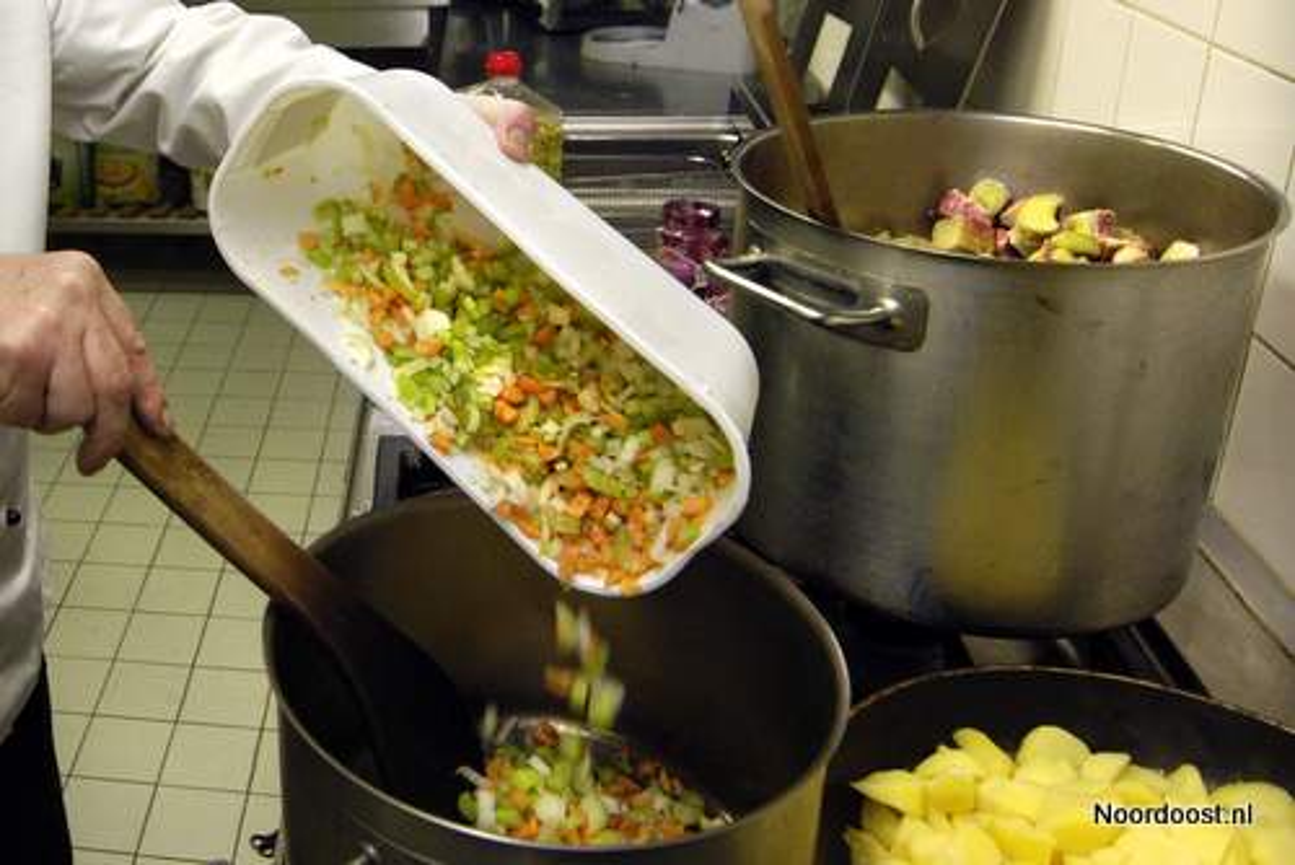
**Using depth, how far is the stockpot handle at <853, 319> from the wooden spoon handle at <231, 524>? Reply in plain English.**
The straight-line distance between the stockpot handle at <853, 319> and the wooden spoon handle at <231, 524> is 38.2 cm.

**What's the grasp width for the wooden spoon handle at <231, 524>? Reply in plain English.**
The wooden spoon handle at <231, 524> measures 3.1 cm across.

